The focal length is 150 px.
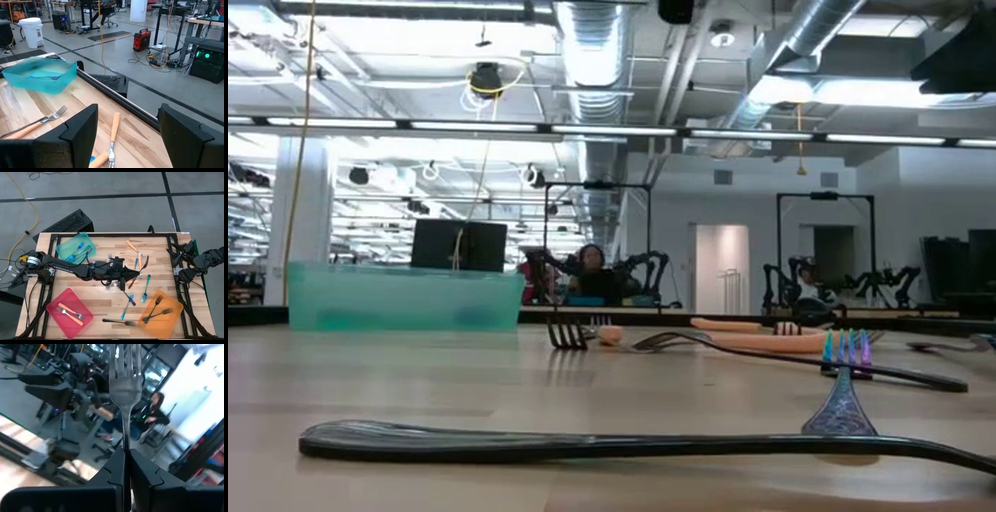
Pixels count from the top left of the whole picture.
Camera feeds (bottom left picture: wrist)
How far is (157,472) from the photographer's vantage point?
0.068 meters

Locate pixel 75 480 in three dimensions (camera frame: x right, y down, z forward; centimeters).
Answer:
(-12.6, 18.4, 52.2)

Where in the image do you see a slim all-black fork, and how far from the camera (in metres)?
(124, 386), 0.103 metres

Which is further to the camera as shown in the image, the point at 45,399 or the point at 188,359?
the point at 188,359

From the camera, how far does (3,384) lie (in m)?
2.582

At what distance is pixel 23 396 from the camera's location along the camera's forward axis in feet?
8.586

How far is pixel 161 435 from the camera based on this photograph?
13.209 ft

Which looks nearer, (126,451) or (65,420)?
(126,451)

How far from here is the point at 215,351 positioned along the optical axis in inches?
146.69

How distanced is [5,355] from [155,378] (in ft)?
12.528

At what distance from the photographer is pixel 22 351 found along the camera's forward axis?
143.07 inches

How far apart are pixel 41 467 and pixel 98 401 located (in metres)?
0.284

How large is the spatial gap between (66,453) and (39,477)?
4.84 inches

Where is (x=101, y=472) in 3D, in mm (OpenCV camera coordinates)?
(-5, 21, 69)

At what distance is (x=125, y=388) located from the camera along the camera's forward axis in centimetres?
10.3

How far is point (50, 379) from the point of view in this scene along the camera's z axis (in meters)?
0.335

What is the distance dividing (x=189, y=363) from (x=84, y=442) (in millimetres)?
3530

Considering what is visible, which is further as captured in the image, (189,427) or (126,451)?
(189,427)
